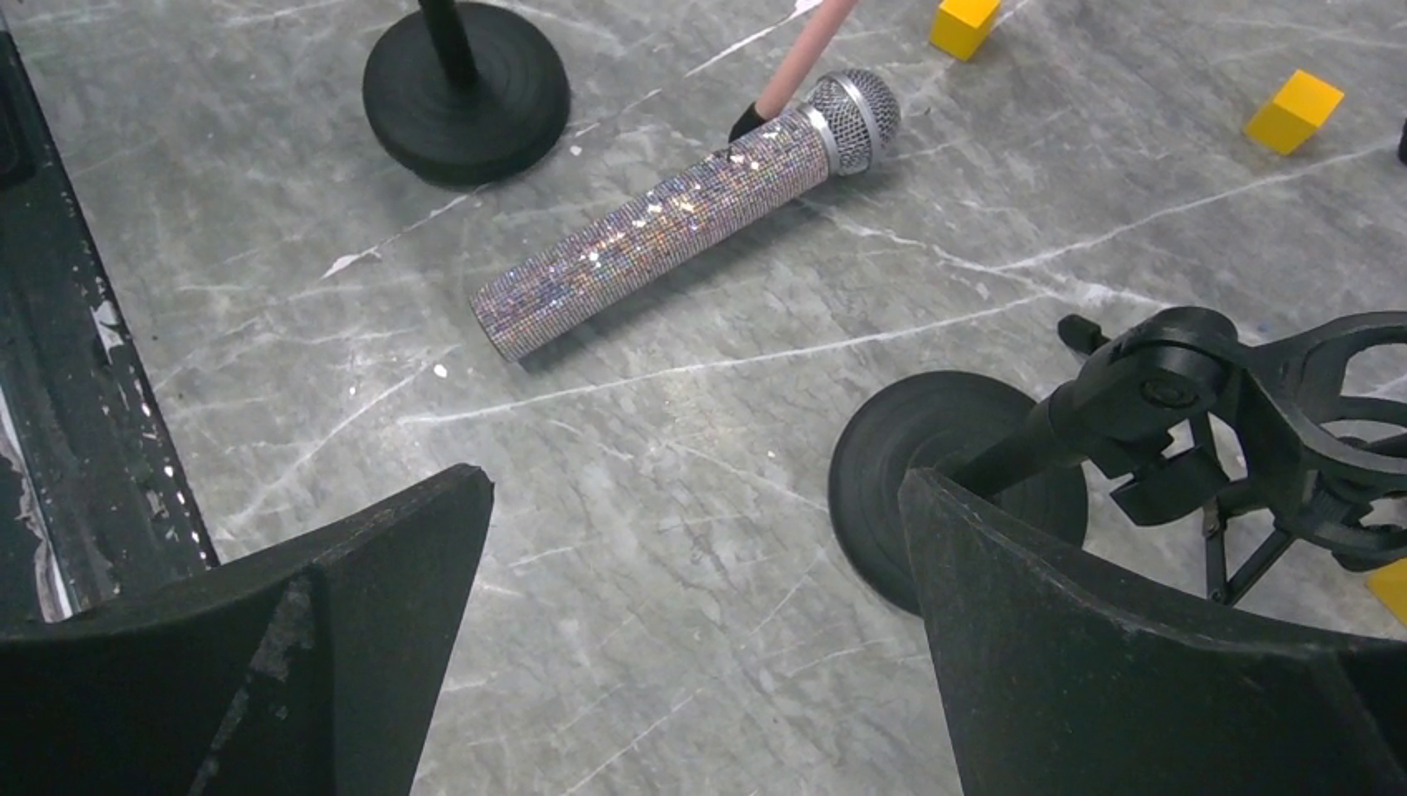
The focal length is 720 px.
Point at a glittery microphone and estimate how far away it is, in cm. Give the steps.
Pixel: (833, 133)
Endpoints: (491, 341), (892, 93)
Size in the image = √((892 − 491)² + (341 − 93)²) = 471 px
Actual size ≈ 22.6 cm
Depth = focal length × actual size ÷ size in the image = 720 × 22.6 ÷ 471 = 34.5 cm
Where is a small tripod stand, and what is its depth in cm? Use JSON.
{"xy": [1165, 377], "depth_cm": 15.7}
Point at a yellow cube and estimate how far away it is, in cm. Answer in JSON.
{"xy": [1281, 125], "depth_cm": 36.6}
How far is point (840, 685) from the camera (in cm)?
31.2
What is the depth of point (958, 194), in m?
0.380
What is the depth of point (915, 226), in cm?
37.6
